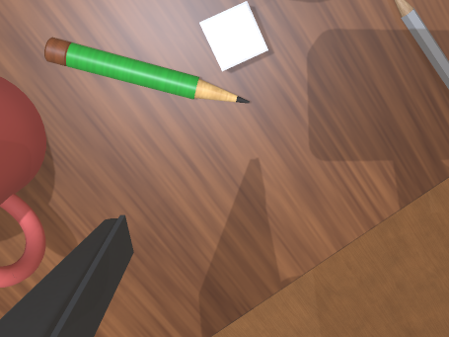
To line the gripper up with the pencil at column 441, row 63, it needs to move 3.7 inches to the right.
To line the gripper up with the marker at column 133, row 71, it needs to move 3.6 inches to the left.
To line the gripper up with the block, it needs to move 1.3 inches to the left.
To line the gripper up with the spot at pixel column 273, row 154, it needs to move 0.5 inches to the left.
